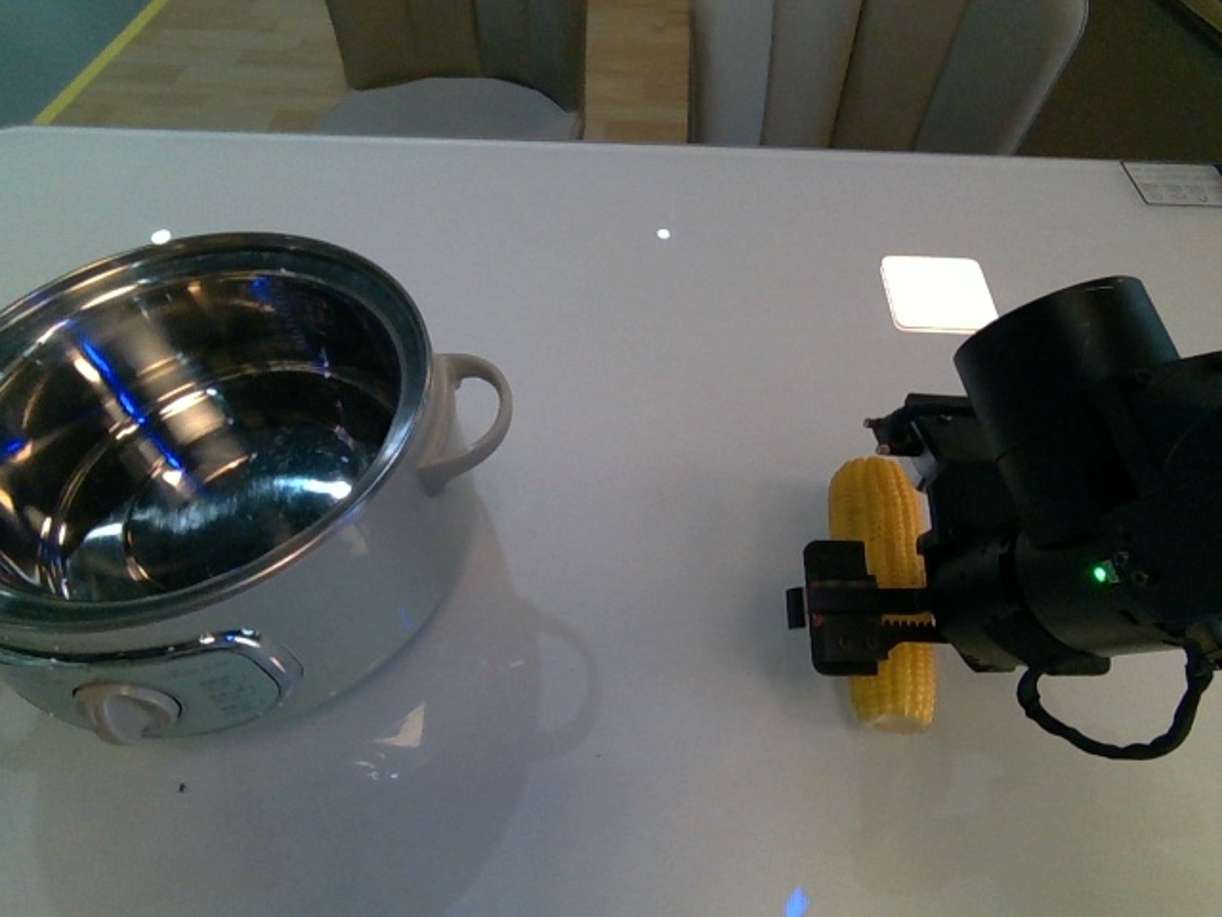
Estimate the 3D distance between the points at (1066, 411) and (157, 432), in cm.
45.1
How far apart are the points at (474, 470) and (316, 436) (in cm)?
16.6
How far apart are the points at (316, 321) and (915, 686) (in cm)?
38.8
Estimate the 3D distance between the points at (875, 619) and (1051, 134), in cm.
95.5
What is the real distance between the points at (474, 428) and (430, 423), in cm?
2.2
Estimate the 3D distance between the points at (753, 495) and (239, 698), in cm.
33.8
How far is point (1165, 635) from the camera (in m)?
0.222
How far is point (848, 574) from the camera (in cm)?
35.6
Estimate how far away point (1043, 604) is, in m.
0.259
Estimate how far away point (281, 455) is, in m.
0.442
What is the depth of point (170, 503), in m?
0.435
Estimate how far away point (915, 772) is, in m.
0.396
